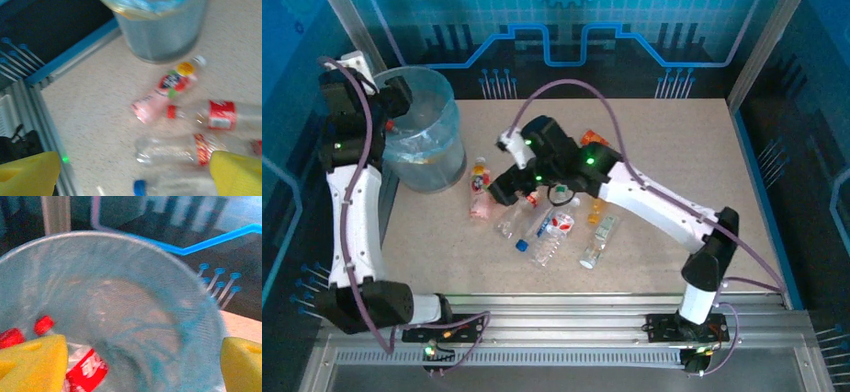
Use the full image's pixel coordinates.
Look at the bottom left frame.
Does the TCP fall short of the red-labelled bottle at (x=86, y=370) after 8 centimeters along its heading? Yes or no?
Yes.

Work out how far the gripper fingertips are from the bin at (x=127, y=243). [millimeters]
241 millimeters.

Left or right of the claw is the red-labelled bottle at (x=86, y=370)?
Left.

